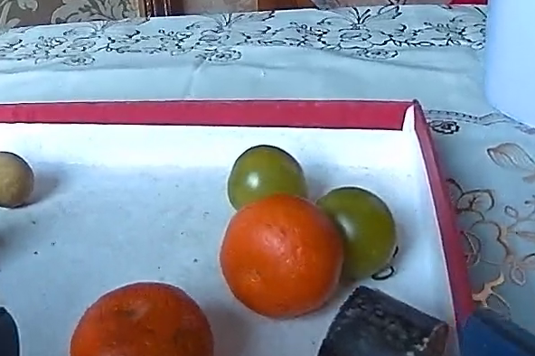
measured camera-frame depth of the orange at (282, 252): 21.8 cm
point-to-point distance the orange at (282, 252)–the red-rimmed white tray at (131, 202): 12.1 cm
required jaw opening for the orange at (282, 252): 4.1 cm
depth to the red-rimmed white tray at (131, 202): 31.9 cm
